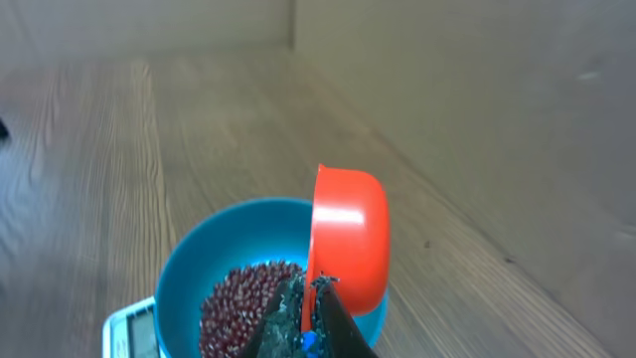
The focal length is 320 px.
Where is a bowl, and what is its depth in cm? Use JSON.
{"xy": [256, 232], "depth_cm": 31.2}
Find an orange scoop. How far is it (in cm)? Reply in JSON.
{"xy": [350, 248], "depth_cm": 11.4}
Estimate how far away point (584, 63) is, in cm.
28.3
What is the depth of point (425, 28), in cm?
43.9
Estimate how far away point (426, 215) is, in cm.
44.8
